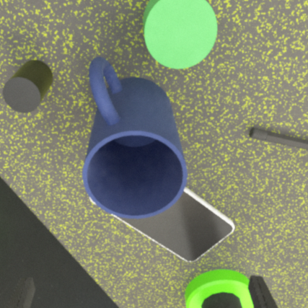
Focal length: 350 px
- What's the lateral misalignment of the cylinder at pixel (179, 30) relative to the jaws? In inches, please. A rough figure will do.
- 1 inch right
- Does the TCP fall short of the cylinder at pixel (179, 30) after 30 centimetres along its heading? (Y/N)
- N
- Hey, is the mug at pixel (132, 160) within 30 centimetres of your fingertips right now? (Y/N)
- Y
